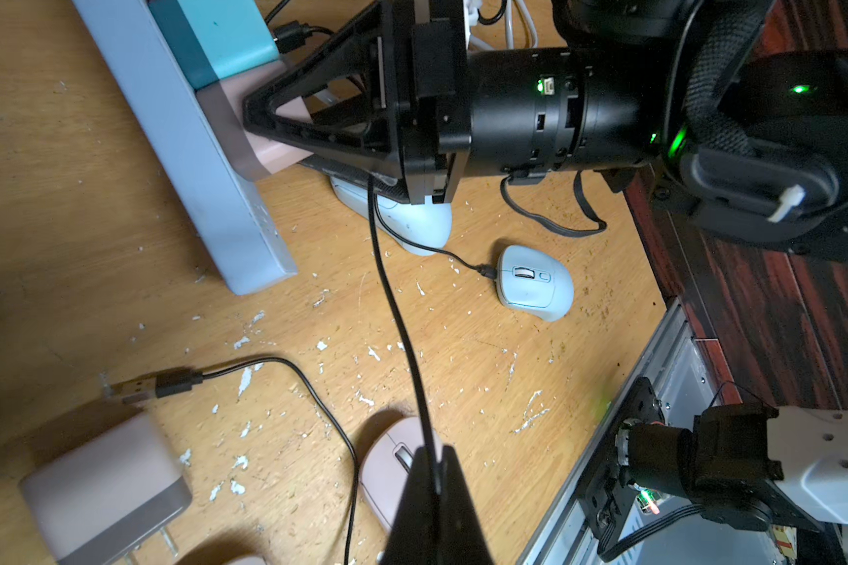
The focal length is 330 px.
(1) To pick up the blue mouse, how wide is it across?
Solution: 2.3 in
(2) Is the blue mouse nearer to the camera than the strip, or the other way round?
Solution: the strip
